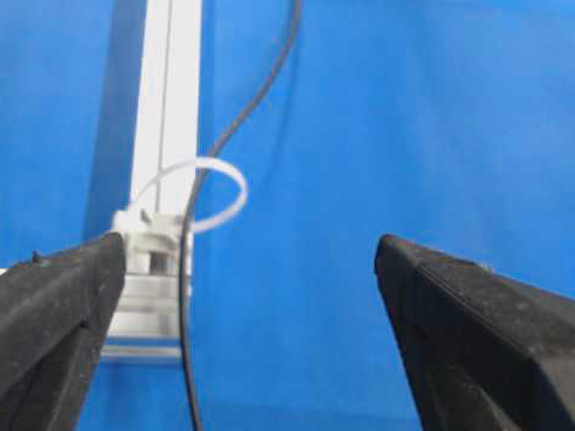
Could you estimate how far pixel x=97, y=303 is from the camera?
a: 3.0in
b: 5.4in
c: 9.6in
b
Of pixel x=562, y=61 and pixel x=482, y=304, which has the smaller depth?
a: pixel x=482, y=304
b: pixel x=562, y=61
a
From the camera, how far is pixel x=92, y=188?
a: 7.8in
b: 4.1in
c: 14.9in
c
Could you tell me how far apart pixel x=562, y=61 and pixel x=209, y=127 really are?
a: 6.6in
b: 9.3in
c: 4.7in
b
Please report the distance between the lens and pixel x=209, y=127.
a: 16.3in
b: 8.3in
a
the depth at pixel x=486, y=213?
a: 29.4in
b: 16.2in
b
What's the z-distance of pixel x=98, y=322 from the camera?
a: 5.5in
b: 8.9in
a
